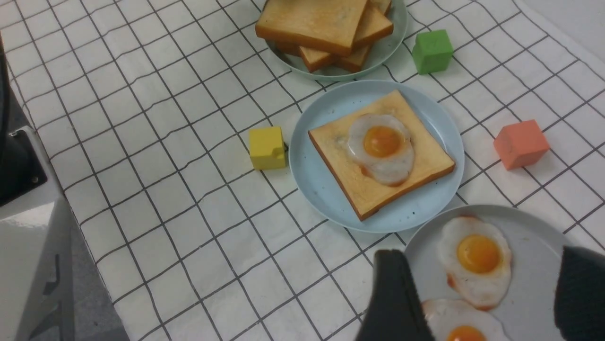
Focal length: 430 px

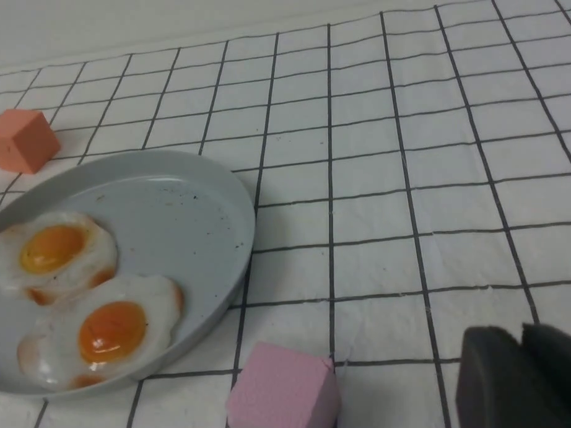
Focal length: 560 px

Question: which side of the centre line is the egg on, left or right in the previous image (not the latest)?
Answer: right

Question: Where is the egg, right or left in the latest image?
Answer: left

